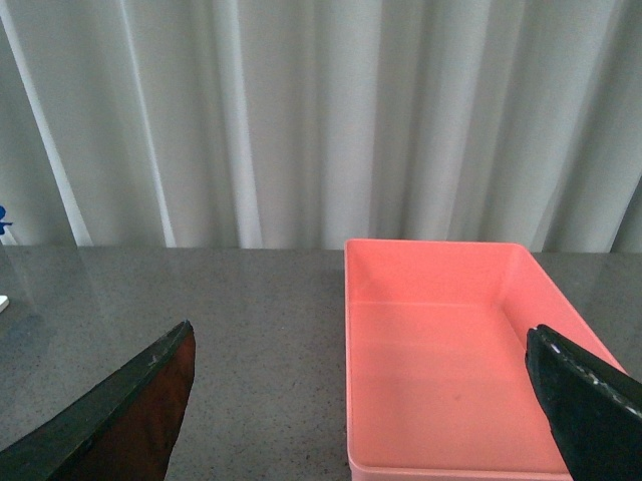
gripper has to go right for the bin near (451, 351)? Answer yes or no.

yes

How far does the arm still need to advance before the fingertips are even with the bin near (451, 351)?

11.2 in

